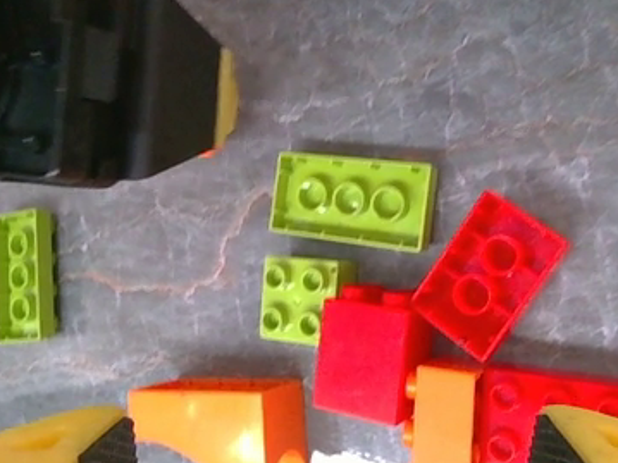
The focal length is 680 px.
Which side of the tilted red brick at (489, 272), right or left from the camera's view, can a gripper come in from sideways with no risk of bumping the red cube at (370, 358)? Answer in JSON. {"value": "right"}
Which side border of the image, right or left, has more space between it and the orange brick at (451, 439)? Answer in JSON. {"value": "left"}
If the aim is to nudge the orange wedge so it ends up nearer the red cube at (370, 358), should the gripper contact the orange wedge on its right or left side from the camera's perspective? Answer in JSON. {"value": "left"}
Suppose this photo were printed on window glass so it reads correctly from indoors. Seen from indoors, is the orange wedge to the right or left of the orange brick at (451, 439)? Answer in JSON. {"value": "left"}
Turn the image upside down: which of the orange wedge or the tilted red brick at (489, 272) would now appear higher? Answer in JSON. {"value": "the orange wedge"}
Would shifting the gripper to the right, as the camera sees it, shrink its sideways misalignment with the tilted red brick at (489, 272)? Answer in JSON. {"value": "yes"}
